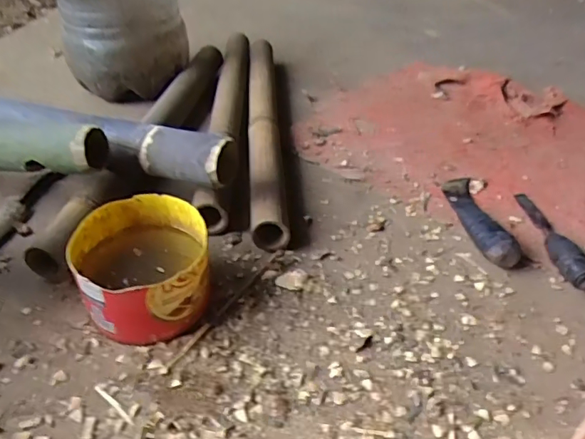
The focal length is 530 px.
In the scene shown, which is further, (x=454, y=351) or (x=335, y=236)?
(x=335, y=236)

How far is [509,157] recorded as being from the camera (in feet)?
2.789

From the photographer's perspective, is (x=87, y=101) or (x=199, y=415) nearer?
(x=199, y=415)

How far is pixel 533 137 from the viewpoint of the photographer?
0.889 metres

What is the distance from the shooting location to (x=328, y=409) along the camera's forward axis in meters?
0.538

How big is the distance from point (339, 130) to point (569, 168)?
37.4 centimetres

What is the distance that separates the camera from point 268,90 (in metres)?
0.968

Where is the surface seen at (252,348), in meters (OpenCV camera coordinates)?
(-0.045, 0.144, 0.593)

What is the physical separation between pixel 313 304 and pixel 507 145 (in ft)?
1.528

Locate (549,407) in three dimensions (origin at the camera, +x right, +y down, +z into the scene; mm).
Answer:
(261, 191, 539)

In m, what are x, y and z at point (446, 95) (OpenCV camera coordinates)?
(0.298, -0.241, 1.026)

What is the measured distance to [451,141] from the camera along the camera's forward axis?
897 mm

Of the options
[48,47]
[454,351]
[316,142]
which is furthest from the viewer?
[48,47]

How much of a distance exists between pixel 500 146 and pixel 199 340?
588 millimetres

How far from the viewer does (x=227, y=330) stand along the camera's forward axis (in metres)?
0.612

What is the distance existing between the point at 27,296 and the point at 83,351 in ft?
0.406

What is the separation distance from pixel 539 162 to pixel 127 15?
75.0cm

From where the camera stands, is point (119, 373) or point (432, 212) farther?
point (432, 212)

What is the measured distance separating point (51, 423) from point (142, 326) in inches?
4.97

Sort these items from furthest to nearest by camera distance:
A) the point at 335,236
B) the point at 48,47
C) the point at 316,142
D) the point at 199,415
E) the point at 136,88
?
1. the point at 48,47
2. the point at 136,88
3. the point at 316,142
4. the point at 335,236
5. the point at 199,415

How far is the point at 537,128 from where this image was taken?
90.3 centimetres

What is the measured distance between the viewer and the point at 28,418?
521 millimetres

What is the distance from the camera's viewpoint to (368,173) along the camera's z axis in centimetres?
83.8
